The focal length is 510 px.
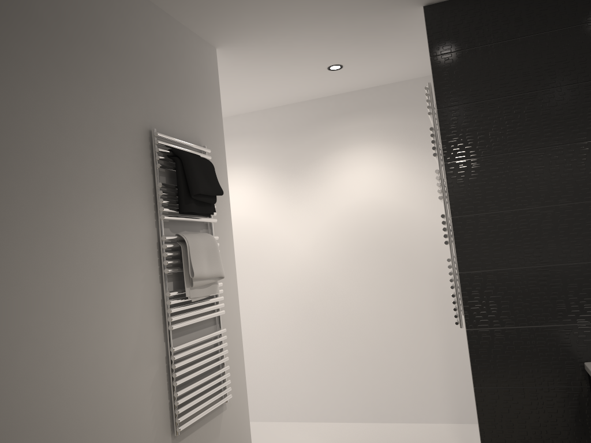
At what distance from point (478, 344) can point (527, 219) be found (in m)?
0.65

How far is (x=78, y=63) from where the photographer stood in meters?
1.86

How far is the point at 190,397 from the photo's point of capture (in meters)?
2.18

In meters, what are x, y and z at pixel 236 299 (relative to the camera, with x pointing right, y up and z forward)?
(-0.32, -0.52, 2.80)

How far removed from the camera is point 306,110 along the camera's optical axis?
163 inches

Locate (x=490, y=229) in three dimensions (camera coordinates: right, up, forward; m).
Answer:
(0.96, -0.12, 2.51)

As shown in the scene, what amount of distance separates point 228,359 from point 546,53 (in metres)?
2.16

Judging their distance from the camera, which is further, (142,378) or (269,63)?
(269,63)

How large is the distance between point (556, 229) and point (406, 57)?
1.56 m

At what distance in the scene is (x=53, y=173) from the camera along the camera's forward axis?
1.68 m

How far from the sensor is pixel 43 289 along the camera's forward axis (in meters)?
1.58

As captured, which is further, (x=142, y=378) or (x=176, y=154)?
(x=176, y=154)

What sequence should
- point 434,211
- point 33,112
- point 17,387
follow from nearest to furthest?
1. point 17,387
2. point 33,112
3. point 434,211

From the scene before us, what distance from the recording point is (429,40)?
2670 mm

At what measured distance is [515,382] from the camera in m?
2.44

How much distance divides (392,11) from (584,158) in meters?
1.21

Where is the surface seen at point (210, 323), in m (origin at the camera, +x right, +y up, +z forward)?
(-0.42, -0.58, 2.50)

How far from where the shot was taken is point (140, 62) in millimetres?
2227

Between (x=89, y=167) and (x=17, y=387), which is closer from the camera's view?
(x=17, y=387)

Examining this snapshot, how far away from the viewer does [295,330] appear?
4.06 m

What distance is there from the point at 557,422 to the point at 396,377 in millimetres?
1514

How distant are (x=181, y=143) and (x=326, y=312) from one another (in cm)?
210

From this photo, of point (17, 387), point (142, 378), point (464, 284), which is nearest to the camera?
point (17, 387)
